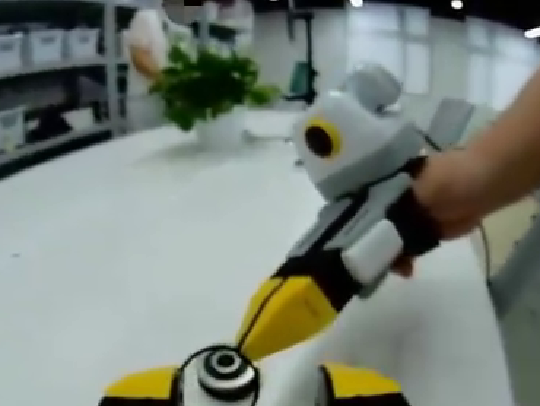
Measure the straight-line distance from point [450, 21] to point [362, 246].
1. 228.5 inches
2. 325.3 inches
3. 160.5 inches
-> 1.
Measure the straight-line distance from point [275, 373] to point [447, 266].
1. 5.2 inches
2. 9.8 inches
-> 2.
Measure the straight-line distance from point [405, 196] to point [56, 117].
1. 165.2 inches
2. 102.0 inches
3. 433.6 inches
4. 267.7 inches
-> 2.
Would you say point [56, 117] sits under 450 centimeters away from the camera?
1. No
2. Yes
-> 2.
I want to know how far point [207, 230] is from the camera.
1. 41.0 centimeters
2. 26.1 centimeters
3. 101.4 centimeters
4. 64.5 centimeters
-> 1.
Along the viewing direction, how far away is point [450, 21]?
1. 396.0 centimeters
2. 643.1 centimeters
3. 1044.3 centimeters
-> 1.
